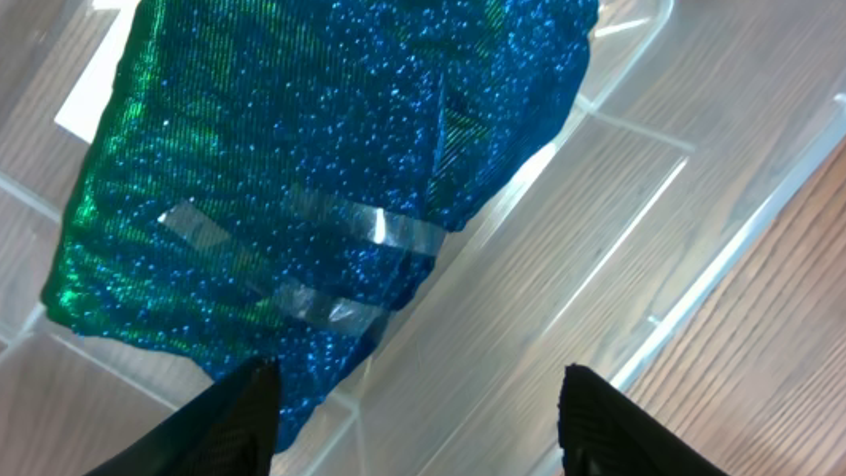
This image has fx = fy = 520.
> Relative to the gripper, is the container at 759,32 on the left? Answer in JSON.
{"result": false}
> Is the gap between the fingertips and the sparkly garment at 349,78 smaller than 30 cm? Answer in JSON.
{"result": true}
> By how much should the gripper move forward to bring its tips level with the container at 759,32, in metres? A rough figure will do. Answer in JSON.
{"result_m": 0.21}
